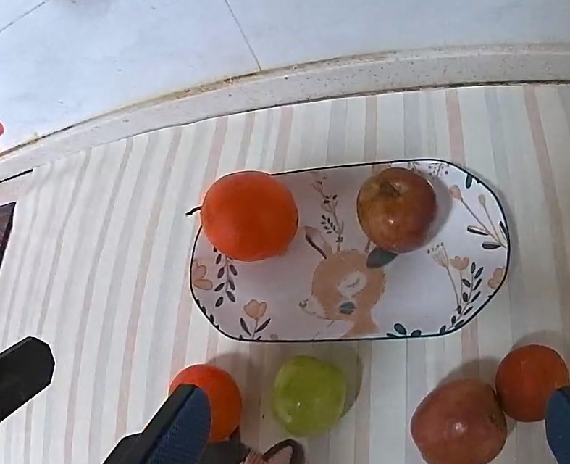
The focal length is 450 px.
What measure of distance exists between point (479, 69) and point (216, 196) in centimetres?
29.1

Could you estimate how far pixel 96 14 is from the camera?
40.1cm

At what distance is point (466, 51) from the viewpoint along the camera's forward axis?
1.305 feet

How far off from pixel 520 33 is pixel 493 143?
120 mm

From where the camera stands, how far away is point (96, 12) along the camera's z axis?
399 mm

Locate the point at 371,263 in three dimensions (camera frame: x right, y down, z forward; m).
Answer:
(0.073, 0.026, 0.371)

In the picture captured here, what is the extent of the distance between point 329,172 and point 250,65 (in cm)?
16.4

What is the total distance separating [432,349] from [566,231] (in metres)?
0.156

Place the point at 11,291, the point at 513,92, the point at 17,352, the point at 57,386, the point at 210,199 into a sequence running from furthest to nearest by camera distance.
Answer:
the point at 11,291 > the point at 57,386 > the point at 513,92 > the point at 210,199 > the point at 17,352

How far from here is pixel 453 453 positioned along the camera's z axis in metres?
0.244

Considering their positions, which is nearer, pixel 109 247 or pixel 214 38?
pixel 214 38

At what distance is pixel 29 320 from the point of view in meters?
0.505

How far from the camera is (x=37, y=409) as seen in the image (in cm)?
44.4

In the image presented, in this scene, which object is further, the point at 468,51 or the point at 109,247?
the point at 109,247

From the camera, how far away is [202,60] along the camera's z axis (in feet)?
1.523

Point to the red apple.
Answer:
(458, 424)

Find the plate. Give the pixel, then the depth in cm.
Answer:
(431, 296), 34.0 cm

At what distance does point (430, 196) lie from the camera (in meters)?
0.326

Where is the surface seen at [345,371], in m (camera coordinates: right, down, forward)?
(0.047, 0.112, 0.345)
